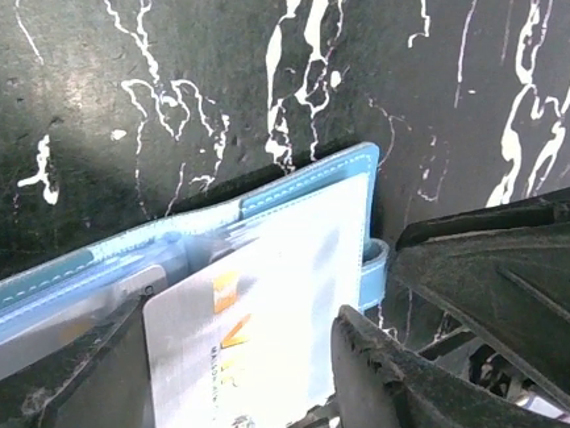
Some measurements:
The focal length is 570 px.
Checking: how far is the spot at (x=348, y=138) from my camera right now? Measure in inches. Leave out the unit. 7.5
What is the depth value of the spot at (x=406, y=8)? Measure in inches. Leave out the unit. 7.3
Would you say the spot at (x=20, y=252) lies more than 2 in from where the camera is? yes
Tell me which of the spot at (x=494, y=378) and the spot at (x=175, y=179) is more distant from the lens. spot at (x=494, y=378)
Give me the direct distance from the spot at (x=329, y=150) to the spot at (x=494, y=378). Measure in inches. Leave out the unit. 10.1
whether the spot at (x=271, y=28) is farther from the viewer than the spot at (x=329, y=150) no
